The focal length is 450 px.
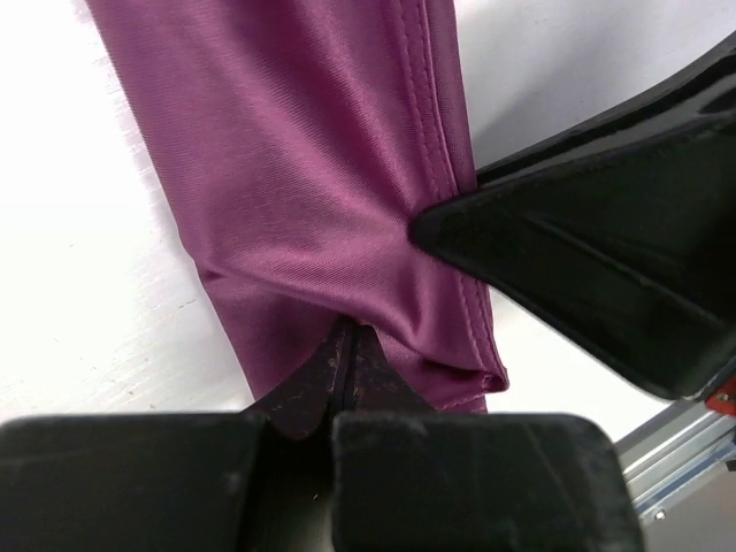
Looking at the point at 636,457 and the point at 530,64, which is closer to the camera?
the point at 530,64

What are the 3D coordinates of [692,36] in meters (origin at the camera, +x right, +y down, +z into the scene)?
(0.115, -0.088, 0.159)

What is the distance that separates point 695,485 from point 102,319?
0.43 meters

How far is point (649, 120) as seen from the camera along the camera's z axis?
10.4cm

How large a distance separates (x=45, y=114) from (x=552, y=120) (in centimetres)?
14.5

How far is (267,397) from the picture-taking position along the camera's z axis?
8.7cm

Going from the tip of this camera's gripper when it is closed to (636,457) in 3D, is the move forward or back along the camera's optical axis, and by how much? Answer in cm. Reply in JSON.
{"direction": "forward", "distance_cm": 14.3}

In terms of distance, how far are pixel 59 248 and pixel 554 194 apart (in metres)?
0.12

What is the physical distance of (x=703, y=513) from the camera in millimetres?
380

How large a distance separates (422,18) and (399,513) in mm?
113

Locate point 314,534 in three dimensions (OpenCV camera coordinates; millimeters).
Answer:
(-9, 39, 69)

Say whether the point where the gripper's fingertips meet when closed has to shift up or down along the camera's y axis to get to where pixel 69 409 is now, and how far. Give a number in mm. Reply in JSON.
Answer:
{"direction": "down", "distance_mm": 21}

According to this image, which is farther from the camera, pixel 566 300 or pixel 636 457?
pixel 636 457

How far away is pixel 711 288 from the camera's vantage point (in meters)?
0.09

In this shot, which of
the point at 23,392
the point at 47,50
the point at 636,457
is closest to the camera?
the point at 47,50

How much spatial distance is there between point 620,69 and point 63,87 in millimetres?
166

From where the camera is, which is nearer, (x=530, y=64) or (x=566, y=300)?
(x=566, y=300)

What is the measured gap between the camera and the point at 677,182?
9.0 cm

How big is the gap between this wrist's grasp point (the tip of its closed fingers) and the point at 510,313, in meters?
0.07

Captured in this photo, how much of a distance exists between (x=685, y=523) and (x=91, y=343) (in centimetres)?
46.3

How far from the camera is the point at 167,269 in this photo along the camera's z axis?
0.12 meters

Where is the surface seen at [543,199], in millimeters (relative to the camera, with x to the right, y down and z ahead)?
(42, -20, 108)

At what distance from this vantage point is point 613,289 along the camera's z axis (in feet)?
0.35

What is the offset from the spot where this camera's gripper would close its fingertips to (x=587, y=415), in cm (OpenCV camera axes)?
(12.4, 5.7, 9.6)

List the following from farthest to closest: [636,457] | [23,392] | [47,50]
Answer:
[636,457] > [23,392] > [47,50]

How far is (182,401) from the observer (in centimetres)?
14.3

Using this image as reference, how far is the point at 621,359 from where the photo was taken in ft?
0.36
